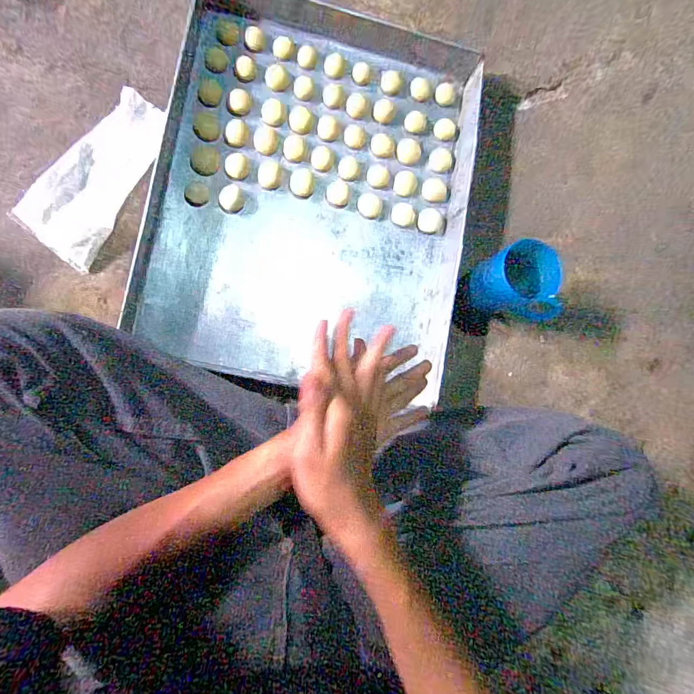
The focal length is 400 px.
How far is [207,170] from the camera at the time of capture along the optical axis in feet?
1.72

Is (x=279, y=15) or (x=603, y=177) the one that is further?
(x=603, y=177)

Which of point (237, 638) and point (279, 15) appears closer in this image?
point (237, 638)

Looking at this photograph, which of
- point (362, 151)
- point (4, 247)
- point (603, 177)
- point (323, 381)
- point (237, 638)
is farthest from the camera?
point (603, 177)

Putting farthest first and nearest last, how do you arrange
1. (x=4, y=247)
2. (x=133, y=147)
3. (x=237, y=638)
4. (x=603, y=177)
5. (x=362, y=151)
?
(x=603, y=177) > (x=362, y=151) > (x=133, y=147) > (x=4, y=247) > (x=237, y=638)

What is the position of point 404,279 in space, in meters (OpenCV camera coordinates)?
(0.081, -0.101, 0.607)

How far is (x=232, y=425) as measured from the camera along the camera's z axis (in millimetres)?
407

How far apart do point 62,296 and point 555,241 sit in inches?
28.33

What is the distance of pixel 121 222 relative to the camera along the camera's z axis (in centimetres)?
49.8

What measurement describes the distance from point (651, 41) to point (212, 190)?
771 mm

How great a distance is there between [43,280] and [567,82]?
84.1 centimetres

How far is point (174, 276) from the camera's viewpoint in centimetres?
51.5

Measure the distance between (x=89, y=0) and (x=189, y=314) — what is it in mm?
439

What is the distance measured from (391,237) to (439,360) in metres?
0.19

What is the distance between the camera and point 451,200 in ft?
2.02

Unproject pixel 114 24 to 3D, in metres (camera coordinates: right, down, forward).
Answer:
(-0.314, -0.436, 0.508)

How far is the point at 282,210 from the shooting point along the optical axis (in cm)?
56.2

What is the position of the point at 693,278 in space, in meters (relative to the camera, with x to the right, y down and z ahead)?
(0.562, -0.115, 0.725)

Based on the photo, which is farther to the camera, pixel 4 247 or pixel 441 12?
pixel 441 12

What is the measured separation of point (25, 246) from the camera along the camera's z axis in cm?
46.3

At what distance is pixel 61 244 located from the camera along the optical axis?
469 millimetres

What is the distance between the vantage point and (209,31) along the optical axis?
1.694 feet

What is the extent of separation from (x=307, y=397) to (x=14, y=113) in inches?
21.40
